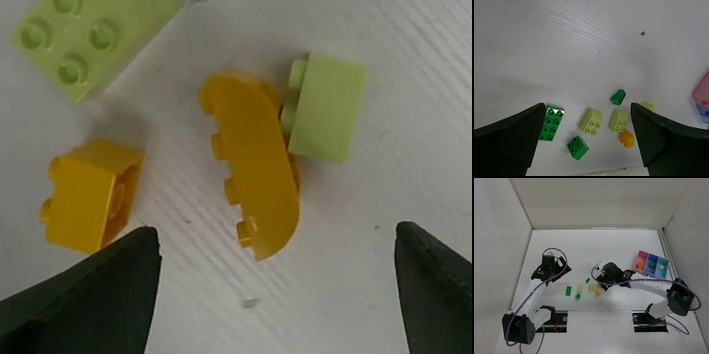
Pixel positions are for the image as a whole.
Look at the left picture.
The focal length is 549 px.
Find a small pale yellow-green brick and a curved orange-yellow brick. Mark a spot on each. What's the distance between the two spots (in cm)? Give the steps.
Small pale yellow-green brick: at (325, 107), depth: about 17.2 cm
Curved orange-yellow brick: at (252, 162), depth: about 17.8 cm
Gap in the image plane: about 2.9 cm
Depth gap = 17.8 - 17.2 = 0.6 cm
Distance = sqrt(gap in the image plane^2 + depth gap^2) = sqrt(2.9^2 + 0.6^2) = 3.0 cm
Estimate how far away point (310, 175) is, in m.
0.210
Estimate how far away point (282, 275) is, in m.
0.220
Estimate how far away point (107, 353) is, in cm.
10.7
